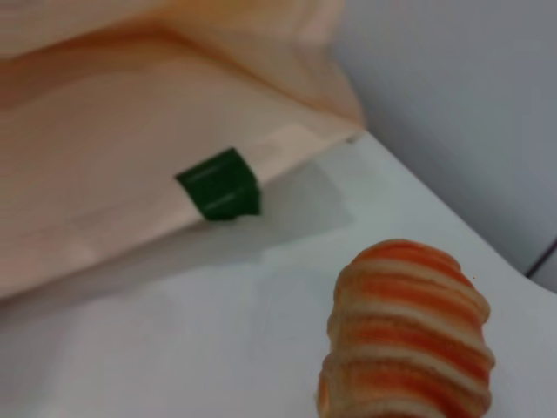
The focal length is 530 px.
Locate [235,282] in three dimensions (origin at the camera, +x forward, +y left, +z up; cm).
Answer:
(29.7, 2.8, -4.1)

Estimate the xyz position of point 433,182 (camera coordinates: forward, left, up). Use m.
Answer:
(0.437, -0.124, 0.023)

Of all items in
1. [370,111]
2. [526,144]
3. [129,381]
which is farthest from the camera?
[370,111]

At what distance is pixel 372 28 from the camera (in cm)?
44.6

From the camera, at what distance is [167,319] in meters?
0.274

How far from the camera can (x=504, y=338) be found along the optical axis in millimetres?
308

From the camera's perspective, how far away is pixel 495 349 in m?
0.302

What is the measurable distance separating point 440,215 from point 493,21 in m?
0.131

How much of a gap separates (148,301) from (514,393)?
20.1cm

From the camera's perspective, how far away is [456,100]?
393 millimetres

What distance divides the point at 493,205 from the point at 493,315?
0.105 m

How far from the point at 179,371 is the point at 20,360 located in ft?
0.238

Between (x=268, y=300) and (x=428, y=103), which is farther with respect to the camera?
(x=428, y=103)

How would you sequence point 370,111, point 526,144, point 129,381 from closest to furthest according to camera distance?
point 129,381, point 526,144, point 370,111

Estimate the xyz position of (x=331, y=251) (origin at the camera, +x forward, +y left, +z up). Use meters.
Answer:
(0.327, -0.029, -0.025)

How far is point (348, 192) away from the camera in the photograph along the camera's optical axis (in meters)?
0.366

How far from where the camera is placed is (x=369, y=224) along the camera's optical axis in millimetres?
349

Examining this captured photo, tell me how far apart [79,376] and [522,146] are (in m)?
0.303

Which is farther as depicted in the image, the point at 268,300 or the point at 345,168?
the point at 345,168

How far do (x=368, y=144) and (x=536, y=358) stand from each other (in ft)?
0.616

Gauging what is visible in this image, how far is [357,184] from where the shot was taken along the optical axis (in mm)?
374

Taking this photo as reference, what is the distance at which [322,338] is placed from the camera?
0.932ft

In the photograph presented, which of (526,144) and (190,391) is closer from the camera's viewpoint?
(190,391)
